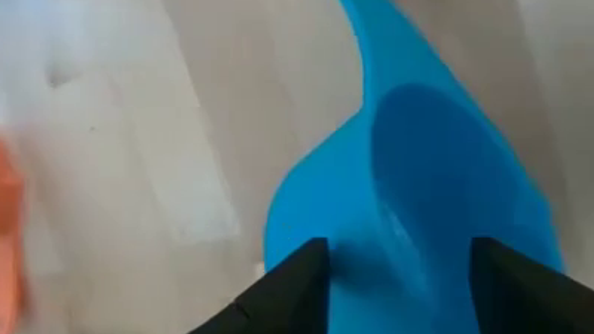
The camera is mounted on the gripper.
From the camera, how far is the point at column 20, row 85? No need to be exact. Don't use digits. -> eleven inches
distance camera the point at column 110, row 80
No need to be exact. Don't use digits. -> ten inches
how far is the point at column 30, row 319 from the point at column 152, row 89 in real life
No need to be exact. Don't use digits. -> eight inches
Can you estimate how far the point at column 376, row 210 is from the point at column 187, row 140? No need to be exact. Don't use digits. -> six inches
